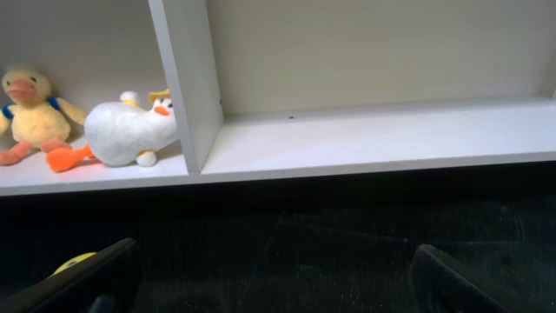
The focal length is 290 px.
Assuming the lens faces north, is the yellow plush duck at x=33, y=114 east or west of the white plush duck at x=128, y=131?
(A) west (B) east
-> (A)
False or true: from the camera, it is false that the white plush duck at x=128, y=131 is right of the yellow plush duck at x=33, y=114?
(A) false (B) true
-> (A)
